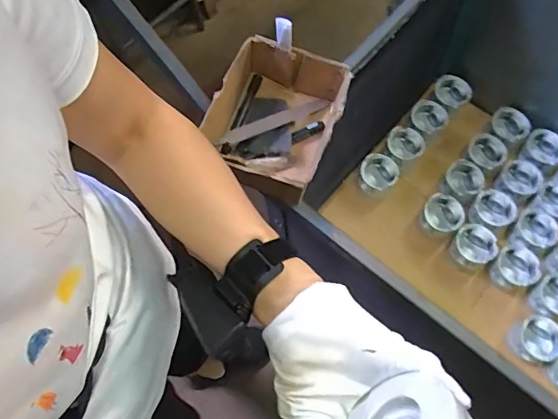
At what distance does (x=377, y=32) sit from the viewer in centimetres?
73.4

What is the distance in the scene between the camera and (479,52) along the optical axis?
109.6 centimetres

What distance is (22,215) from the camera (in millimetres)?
240

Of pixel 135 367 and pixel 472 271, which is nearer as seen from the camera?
pixel 135 367

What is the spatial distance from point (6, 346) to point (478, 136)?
3.663ft

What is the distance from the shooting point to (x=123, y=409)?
391 mm

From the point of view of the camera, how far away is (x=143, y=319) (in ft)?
1.337

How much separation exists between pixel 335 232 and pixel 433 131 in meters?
0.626

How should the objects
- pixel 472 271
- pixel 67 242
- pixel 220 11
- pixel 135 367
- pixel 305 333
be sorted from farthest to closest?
pixel 220 11 → pixel 472 271 → pixel 135 367 → pixel 305 333 → pixel 67 242

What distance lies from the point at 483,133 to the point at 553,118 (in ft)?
0.542

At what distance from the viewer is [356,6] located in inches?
66.28

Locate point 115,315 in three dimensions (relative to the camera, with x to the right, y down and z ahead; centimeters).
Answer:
(-13.2, 8.6, 38.1)

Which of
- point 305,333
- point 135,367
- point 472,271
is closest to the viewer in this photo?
point 305,333

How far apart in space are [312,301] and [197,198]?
4.75 inches

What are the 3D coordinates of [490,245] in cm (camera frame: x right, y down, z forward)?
(47.9, 8.1, 104.6)

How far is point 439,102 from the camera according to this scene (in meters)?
1.175

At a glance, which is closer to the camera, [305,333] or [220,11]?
[305,333]

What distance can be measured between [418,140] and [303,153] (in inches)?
20.17

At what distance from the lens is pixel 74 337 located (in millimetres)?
287

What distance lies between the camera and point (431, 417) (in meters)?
0.316

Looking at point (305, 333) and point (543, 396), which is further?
point (543, 396)

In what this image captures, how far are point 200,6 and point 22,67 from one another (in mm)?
1423

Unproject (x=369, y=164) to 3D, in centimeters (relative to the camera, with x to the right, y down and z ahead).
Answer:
(22.3, -11.1, 113.8)
